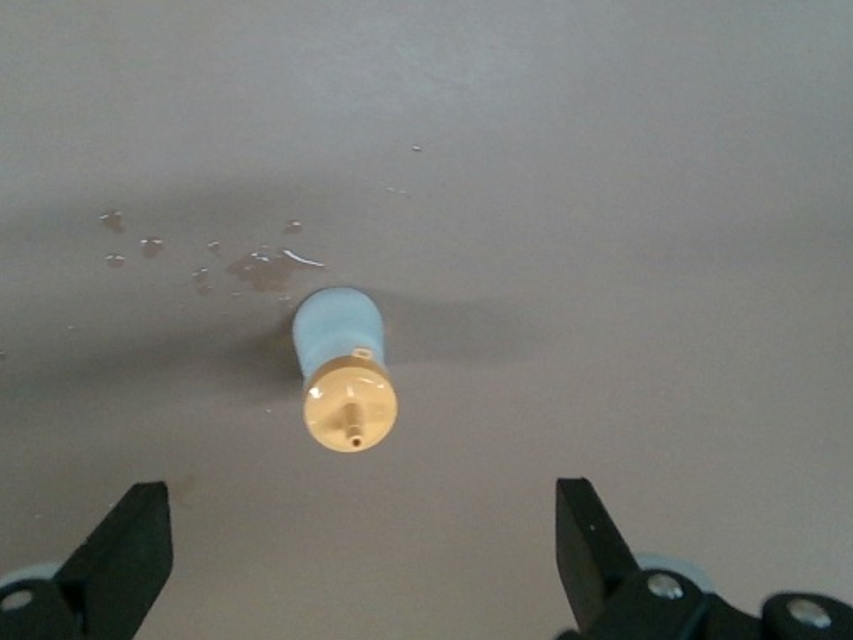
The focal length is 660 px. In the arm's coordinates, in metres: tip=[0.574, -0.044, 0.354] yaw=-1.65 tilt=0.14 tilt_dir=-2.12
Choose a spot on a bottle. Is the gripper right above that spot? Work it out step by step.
Bottle: at (349, 400)
Where the gripper would land: (330, 244)
Offset right in the image ≈ 0.005 m
Offset up in the image ≈ -0.062 m
Image right, in the arm's axes = (cos(yaw), sin(yaw)) = (cos(-1.65), sin(-1.65)) = (-0.079, -0.997)
Image up, in the arm's axes = (-sin(yaw), cos(yaw)) = (0.997, -0.079)
Move = offset right * image right + offset up * image up = 0.005 * (-0.079, -0.997) + (-0.062) * (0.997, -0.079) = (-0.062, 0.000) m
Target = tip + move = (0.574, -0.044) + (-0.062, 0.000) = (0.512, -0.044) m
Length of the move = sqrt((-0.062)^2 + 0.000^2) = 0.062 m
Lined up (within 0.02 m)? 0.062 >= 0.02, so no
